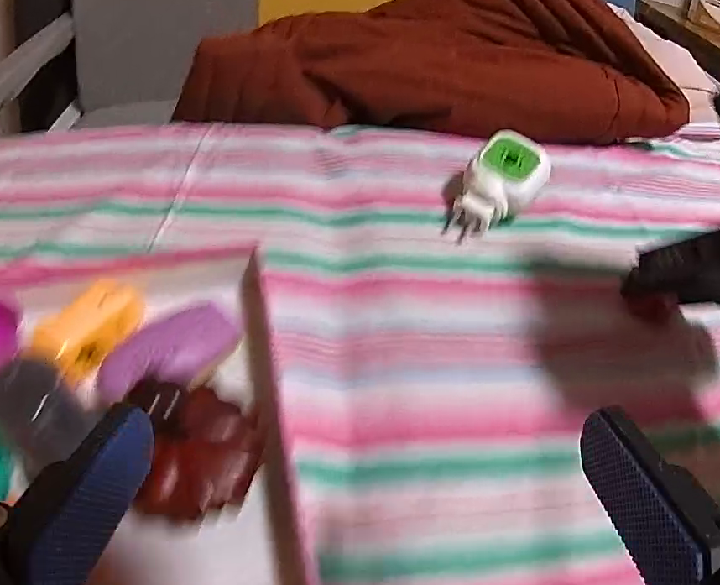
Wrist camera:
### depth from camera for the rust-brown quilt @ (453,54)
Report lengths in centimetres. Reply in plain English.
The z-distance from the camera to the rust-brown quilt @ (453,54) is 45.0cm.

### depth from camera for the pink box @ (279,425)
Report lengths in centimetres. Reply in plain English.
The z-distance from the camera to the pink box @ (279,425) is 20.3cm.

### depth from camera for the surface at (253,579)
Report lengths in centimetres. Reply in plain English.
The z-distance from the camera to the surface at (253,579) is 17.7cm.

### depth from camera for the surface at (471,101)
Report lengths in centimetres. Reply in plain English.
The z-distance from the camera to the surface at (471,101) is 41.3cm.

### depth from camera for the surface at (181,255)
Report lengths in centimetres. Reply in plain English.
The z-distance from the camera to the surface at (181,255) is 27.1cm.

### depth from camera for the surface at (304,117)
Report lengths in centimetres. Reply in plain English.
The z-distance from the camera to the surface at (304,117) is 44.1cm.

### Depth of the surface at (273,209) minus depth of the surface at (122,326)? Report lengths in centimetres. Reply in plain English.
Compared with the surface at (122,326), the surface at (273,209) is farther from the lens by 9.6cm.

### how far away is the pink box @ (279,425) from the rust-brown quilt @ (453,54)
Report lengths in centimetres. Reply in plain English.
Straight-line distance, the rust-brown quilt @ (453,54) to the pink box @ (279,425): 39.3cm.

